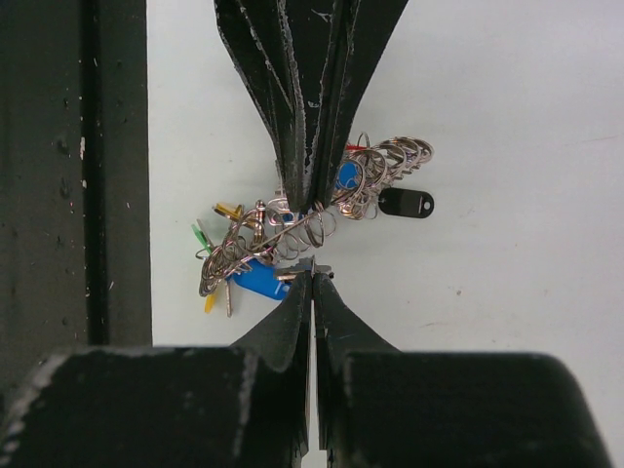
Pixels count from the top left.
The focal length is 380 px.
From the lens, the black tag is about 12 inches away.
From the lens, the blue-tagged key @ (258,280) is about 11 inches away.
